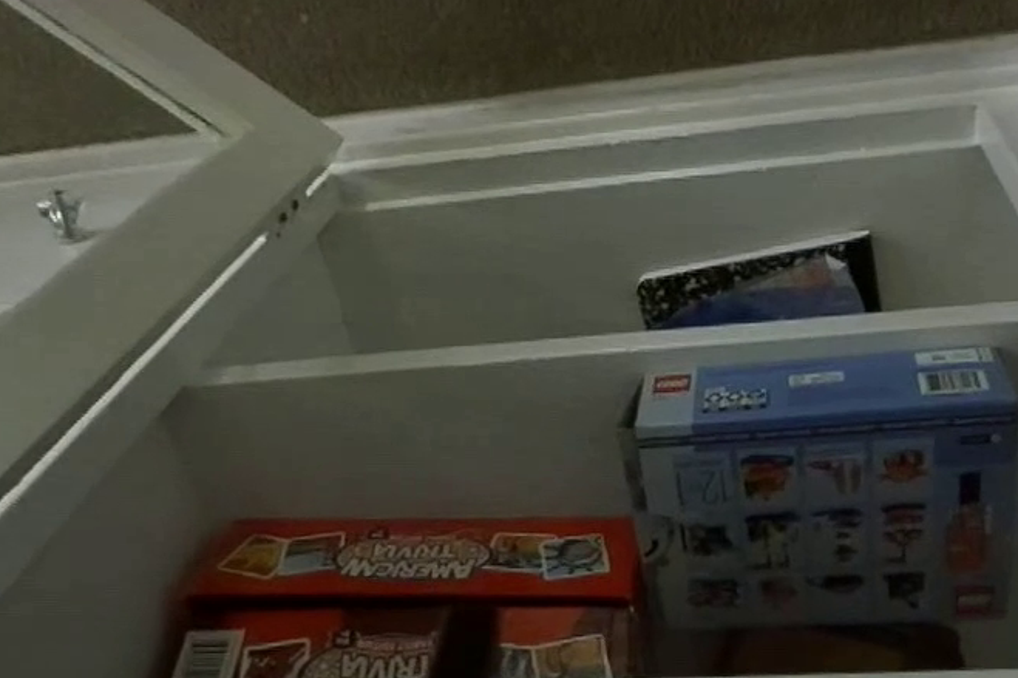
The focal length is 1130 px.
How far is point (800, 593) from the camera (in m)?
0.629
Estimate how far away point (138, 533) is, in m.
0.652
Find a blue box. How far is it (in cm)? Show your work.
Position in the image: (817, 465)
Opposite edges: (637, 492), (1016, 483)
Size in pixels = √((1016 - 637)² + (492 - 483)²) = 379 px
True size ≈ 19.3 cm
Depth = focal length × true size / size in pixels = 1130 × 19.3 / 379 = 57.5 cm
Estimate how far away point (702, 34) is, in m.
0.911
